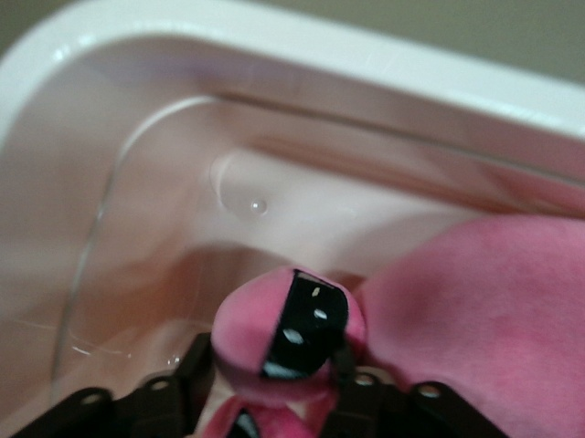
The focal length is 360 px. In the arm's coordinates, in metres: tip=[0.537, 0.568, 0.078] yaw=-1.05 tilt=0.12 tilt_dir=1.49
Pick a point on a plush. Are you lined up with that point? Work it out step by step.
Plush: at (279, 328)
Spot straight below the gripper: (271, 348)
Error right in the image ≈ 0.007 m
Error up in the image ≈ 0.018 m
Image right, in the arm's axes = (cos(yaw), sin(yaw)) = (cos(-1.05), sin(-1.05)) = (0.498, -0.867)
Image up, in the arm's axes = (-sin(yaw), cos(yaw)) = (0.867, 0.498)
Move = error right * image right + error up * image up = 0.007 * (0.498, -0.867) + 0.018 * (0.867, 0.498) = (0.019, 0.003) m
New position = tip + move = (0.537, 0.568) + (0.019, 0.003) = (0.556, 0.571) m
Length of the move = sqrt(0.019^2 + 0.003^2) = 0.019 m
Lined up (within 0.02 m)? 0.019 < 0.02, so yes
